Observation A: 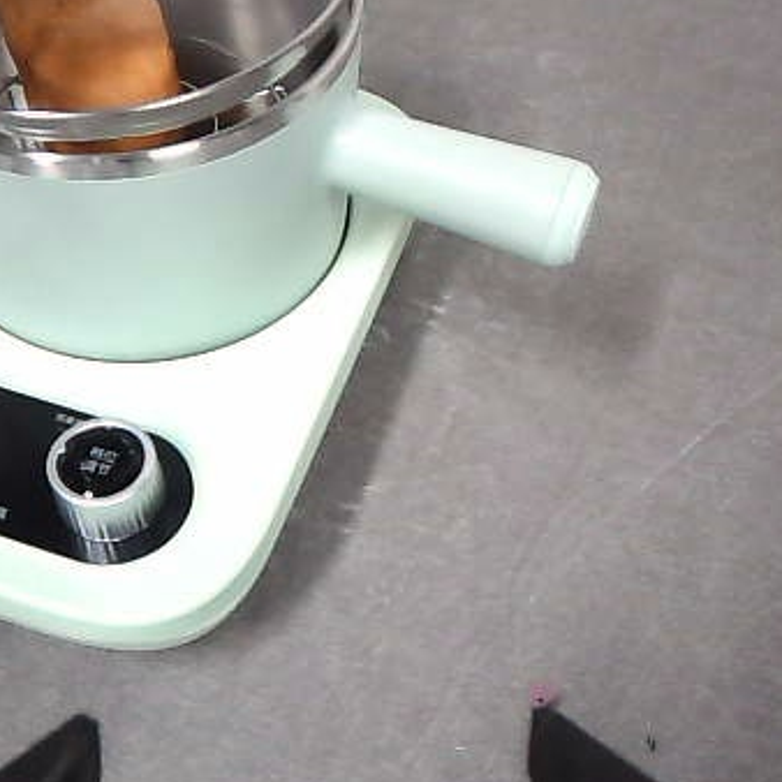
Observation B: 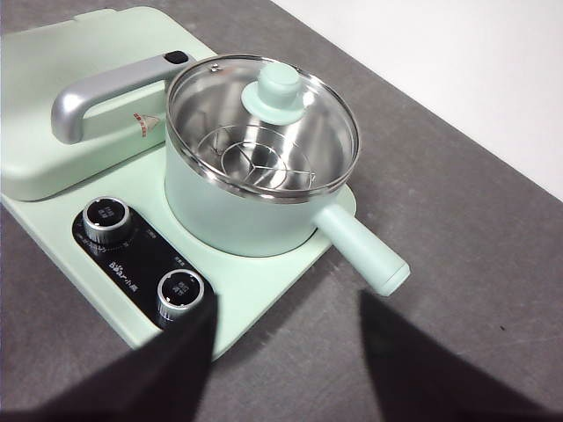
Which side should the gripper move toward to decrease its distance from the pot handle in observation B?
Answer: left
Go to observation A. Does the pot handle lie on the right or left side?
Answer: right
